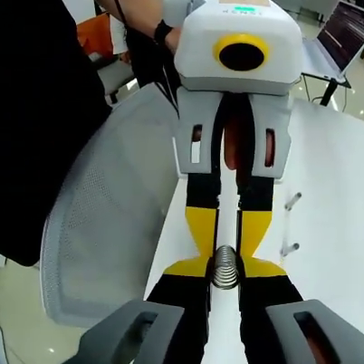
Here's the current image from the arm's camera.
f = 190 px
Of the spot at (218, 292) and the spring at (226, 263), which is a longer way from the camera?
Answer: The spot at (218, 292) is more distant.
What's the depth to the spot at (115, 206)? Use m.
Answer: 0.342 metres from the camera.
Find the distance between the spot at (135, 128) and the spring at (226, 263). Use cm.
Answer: Around 29.6 centimetres, point to point.
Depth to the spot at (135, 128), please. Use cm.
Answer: The camera is 33.9 centimetres from the spot at (135, 128).
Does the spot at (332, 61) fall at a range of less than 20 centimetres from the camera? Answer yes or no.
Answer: no
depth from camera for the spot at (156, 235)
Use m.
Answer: 0.432 metres.
